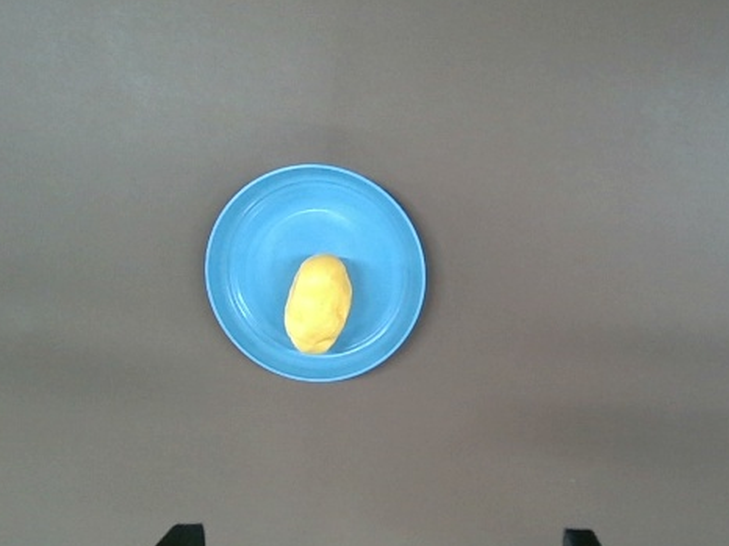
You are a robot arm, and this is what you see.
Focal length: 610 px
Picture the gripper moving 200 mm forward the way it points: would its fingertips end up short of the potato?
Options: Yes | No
Yes
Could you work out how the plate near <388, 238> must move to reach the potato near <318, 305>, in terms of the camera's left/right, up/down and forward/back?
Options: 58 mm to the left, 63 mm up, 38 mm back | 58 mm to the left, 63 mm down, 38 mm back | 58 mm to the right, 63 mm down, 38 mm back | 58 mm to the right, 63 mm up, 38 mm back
58 mm to the left, 63 mm down, 38 mm back
